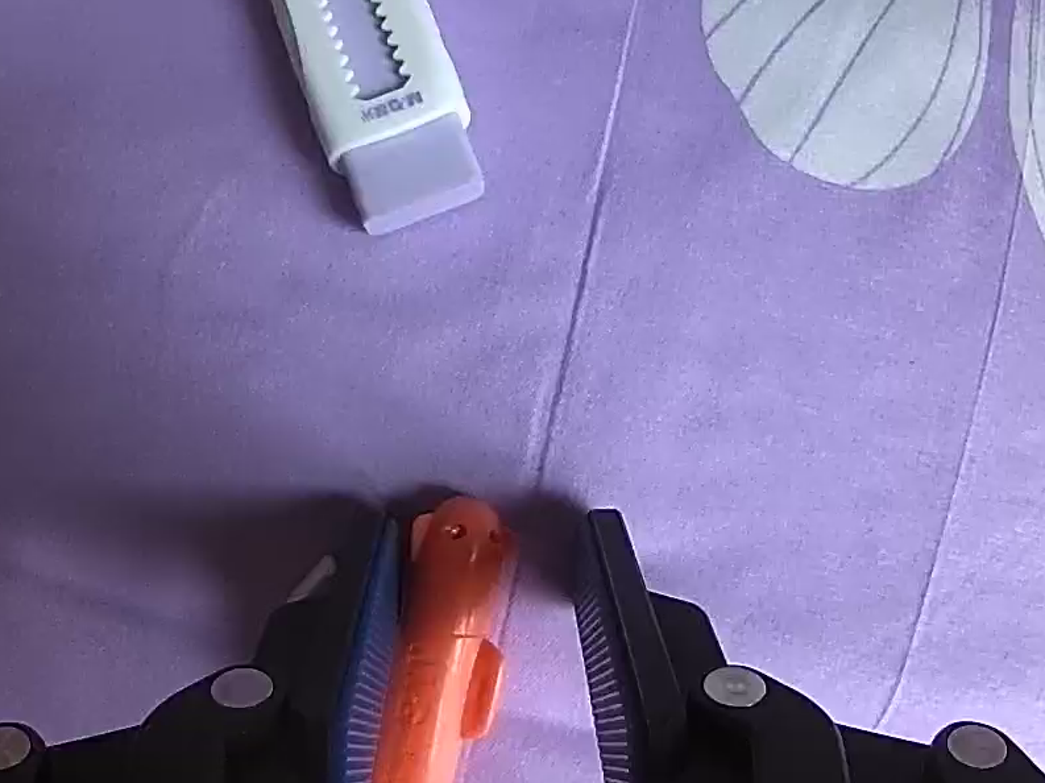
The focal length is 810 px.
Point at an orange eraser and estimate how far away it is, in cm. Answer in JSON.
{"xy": [439, 716], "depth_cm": 11.1}
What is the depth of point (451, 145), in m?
0.125
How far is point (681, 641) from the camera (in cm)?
8.6
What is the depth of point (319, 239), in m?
0.136
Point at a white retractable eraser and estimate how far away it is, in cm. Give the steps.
Pixel: (353, 30)
Endpoints: (290, 57), (428, 7)
Span in the image = √((428 − 290)² + (57 − 7)²) = 147 px
True span ≈ 2.4 cm
Distance from the camera = focal length × true span ÷ span in the image = 810 × 2.4 ÷ 147 = 13.2 cm
